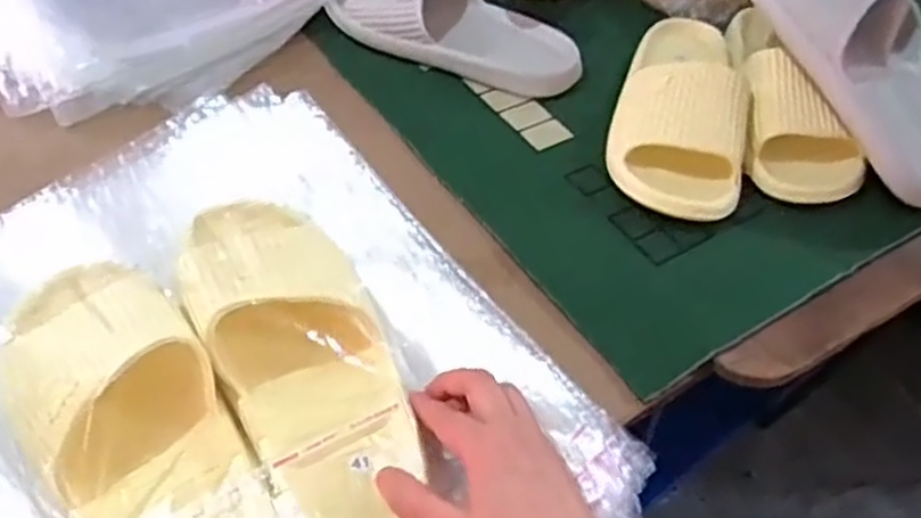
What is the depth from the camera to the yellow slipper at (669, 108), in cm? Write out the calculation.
Edges: (679, 18), (680, 219)
Real span across the view ≈ 17.4 cm
Span in pixels = √((680 - 679)² + (219 - 18)²) = 201 px
Focal length ≈ 810 px
Distance = focal length × real span / span in pixels = 810 × 17.4 / 201 = 70.1 cm
